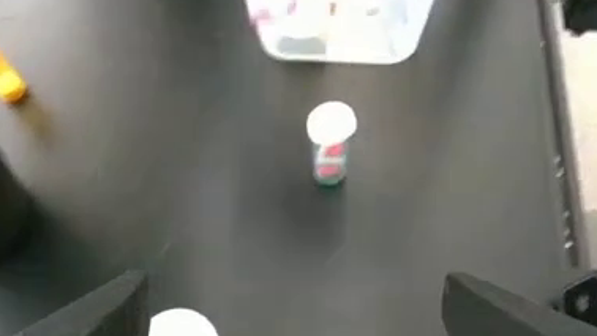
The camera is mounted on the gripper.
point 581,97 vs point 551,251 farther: point 581,97
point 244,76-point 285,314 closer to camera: point 285,314
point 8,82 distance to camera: 40cm
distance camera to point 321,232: 36cm
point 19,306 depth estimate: 33cm
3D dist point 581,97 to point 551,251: 116cm
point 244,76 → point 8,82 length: 19cm
